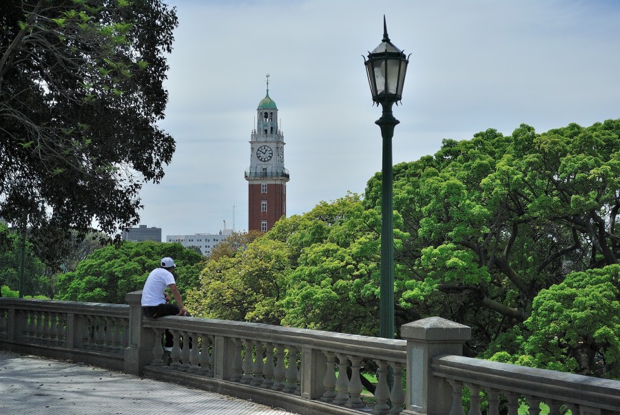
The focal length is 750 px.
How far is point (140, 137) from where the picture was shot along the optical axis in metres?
19.7

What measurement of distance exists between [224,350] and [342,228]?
25.0m

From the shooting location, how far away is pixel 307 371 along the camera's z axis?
339 inches

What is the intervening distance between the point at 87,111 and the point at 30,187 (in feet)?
11.0

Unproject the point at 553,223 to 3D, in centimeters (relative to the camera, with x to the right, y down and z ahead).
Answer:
(1041, 68, 3206)

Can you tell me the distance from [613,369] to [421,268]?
851cm

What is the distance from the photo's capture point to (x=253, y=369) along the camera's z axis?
966 cm

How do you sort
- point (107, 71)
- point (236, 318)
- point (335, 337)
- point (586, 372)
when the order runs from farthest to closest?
point (236, 318), point (586, 372), point (107, 71), point (335, 337)

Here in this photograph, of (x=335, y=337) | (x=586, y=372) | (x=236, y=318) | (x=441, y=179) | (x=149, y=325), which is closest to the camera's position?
(x=335, y=337)

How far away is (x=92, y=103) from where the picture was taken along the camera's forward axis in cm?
1675

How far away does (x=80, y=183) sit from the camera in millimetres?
18469

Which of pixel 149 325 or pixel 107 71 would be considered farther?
pixel 107 71

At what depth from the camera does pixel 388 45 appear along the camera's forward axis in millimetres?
9219

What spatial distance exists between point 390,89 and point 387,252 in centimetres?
205

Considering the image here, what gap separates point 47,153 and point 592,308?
59.0 feet

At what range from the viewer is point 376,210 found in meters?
33.1

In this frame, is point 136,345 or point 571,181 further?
point 571,181

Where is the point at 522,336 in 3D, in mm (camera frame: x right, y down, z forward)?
(7901, 4789, 27891)

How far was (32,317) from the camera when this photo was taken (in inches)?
587

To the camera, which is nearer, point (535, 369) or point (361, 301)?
point (535, 369)

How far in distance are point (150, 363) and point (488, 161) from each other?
22.9 m

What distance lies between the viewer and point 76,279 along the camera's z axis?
54.5 metres

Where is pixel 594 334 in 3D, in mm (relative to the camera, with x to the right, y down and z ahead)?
(9446, 4214, 24938)
